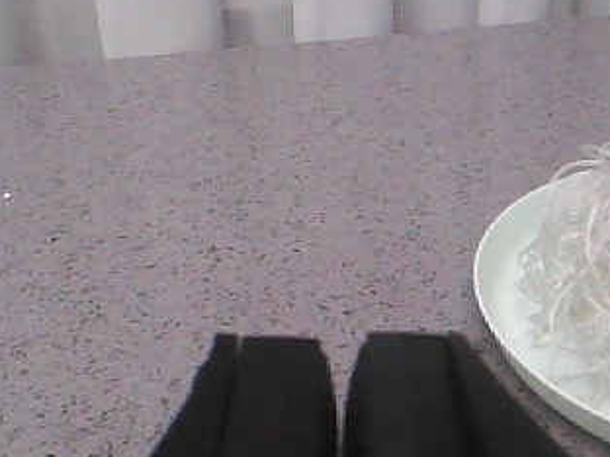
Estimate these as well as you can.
**Tell me how far into the scene pixel (581, 415) sits, measured from the camera. Use mm.**
323 mm

**distance from camera to pixel (131, 383) in mm?**
374 mm

**i need the depth for pixel (6, 233)
Use mm.**
473 mm

**Find the distance between pixel (257, 77) and the camera. Use mm.**
615 mm

**closer one? pixel (599, 366) / pixel (268, 321)**
Pixel (599, 366)

